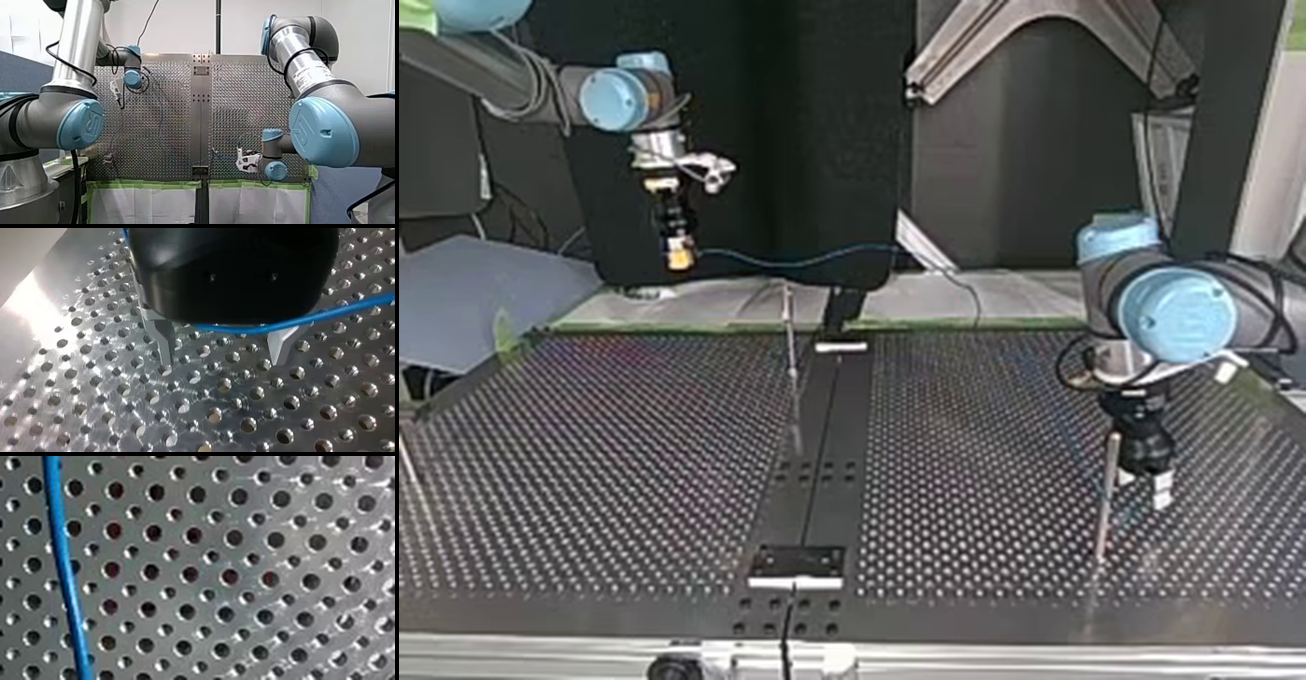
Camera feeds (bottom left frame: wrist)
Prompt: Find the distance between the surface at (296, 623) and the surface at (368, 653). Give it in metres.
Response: Roughly 0.041 m

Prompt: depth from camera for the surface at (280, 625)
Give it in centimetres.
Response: Roughly 36.7 cm

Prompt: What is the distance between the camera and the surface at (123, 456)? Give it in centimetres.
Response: Roughly 33.9 cm

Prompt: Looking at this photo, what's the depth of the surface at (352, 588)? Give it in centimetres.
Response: Roughly 36.7 cm

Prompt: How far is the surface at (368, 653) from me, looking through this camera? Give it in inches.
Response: Roughly 14.7 in

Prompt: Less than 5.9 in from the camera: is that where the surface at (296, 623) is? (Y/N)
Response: N

